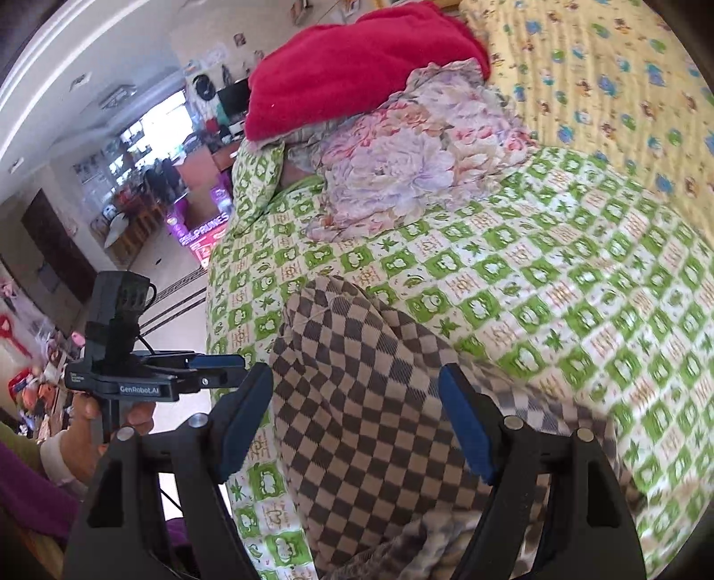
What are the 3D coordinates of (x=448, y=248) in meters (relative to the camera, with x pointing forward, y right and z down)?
(0.345, 0.125, -0.060)

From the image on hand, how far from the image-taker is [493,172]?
15.47 inches

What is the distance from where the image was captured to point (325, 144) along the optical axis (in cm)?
47.5

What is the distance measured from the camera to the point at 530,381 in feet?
0.69

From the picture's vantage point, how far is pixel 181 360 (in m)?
0.24

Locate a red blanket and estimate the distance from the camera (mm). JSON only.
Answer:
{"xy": [357, 67], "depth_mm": 367}

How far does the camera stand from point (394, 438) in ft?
0.66

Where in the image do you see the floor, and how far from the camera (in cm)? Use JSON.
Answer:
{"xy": [179, 286], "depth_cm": 208.9}

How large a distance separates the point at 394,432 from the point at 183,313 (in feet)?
6.86

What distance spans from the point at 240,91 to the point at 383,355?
2.74 metres

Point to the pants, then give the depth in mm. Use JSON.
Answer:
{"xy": [357, 424], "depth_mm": 209}

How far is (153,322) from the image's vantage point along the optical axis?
186.1 cm

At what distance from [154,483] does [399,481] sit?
0.18 metres

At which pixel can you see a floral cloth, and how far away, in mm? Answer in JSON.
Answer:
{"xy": [415, 165], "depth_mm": 409}

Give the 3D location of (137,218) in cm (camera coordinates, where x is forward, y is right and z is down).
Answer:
(317.0, -337.8, -117.6)

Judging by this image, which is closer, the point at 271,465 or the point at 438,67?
the point at 271,465

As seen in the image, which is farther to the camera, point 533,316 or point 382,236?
point 382,236

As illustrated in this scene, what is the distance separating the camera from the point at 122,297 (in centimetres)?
16.8

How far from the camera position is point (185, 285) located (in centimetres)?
204.9

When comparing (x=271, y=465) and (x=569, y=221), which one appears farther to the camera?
(x=569, y=221)

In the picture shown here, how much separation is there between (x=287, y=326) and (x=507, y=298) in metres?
0.24

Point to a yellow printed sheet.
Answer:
(603, 67)
